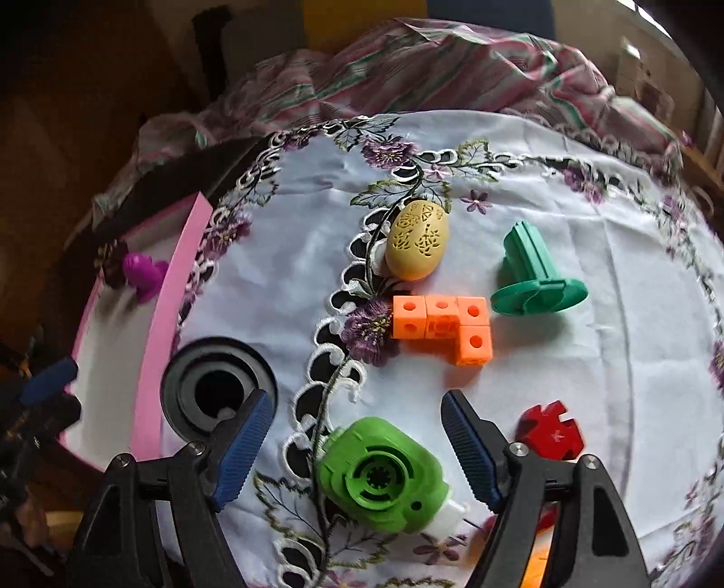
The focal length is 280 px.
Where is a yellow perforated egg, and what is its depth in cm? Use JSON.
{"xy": [419, 239], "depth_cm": 18.5}
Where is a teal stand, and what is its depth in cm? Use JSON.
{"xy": [533, 280], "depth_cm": 14.5}
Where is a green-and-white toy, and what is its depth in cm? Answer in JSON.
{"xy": [385, 480], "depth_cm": 11.6}
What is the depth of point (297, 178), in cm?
28.4
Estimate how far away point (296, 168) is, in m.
0.294
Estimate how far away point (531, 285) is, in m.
0.145
